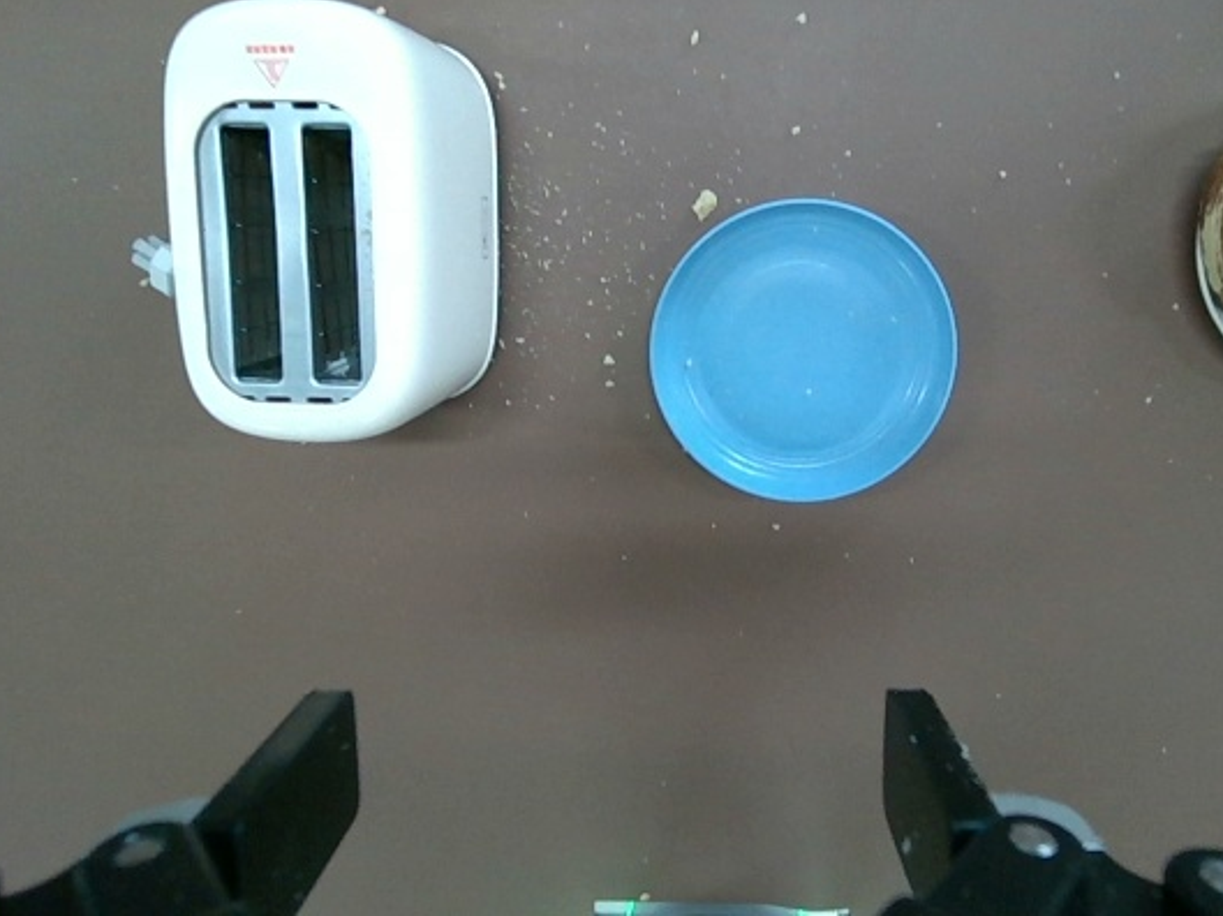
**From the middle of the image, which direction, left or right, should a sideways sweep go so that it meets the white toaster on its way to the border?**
left

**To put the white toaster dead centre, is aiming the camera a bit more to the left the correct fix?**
yes

